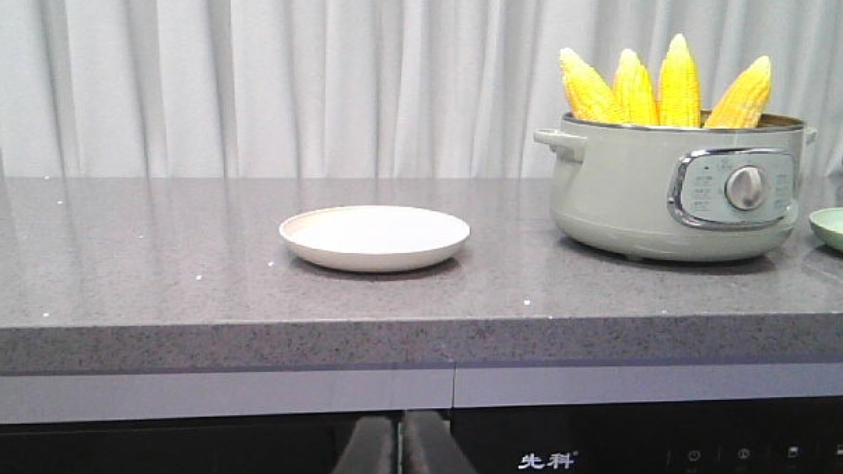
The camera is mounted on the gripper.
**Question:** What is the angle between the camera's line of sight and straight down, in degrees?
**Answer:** 75°

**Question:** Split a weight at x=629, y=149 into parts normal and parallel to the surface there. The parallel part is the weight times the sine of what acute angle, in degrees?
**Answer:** 85°

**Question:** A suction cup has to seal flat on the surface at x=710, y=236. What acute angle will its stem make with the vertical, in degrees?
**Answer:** 76°

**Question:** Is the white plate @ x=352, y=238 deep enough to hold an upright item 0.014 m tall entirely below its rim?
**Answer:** Yep

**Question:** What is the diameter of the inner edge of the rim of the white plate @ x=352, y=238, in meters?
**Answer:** 0.187 m

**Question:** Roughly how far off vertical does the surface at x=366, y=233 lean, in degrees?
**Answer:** 83°

